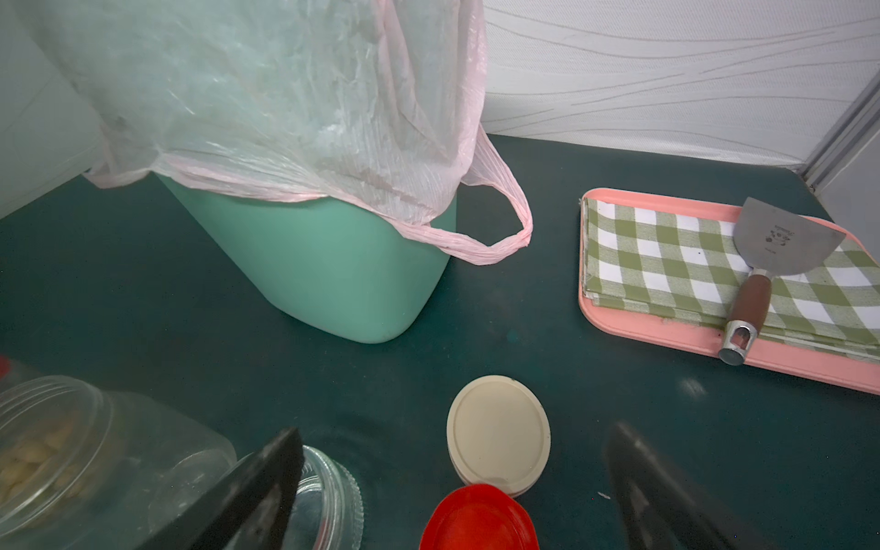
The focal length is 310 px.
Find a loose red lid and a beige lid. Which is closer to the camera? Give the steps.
Loose red lid: at (478, 519), depth ≈ 20.4 cm
Beige lid: at (499, 433), depth ≈ 24.0 cm
Depths: 20.4 < 24.0
Closer: loose red lid
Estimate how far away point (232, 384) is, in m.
0.29
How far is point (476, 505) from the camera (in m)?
0.21
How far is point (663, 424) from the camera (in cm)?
25.6
